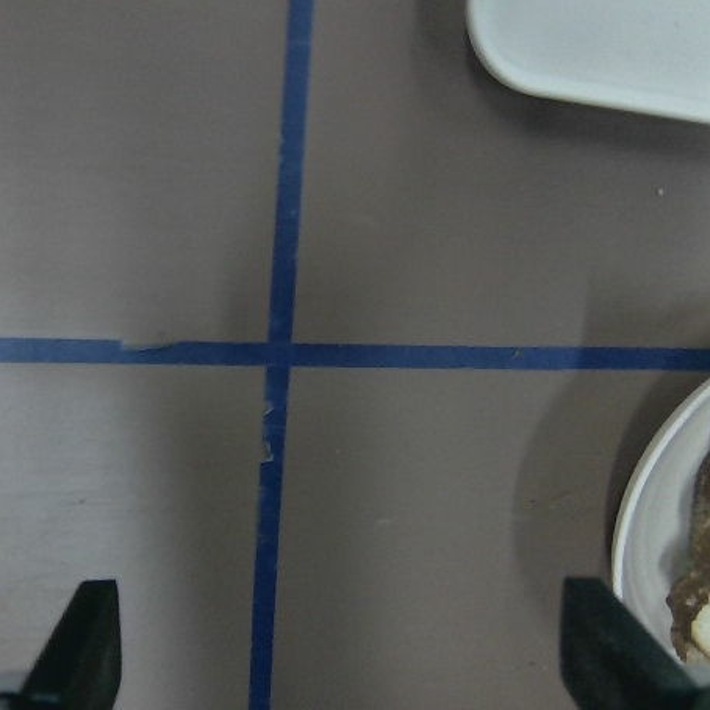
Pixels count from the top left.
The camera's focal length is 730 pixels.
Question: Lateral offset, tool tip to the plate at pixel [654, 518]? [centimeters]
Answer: right by 15.2 centimeters

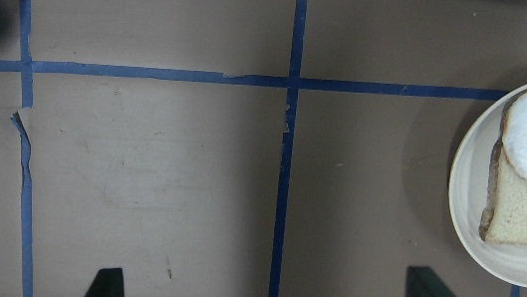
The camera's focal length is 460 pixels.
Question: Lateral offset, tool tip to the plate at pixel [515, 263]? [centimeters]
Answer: right by 26.1 centimeters

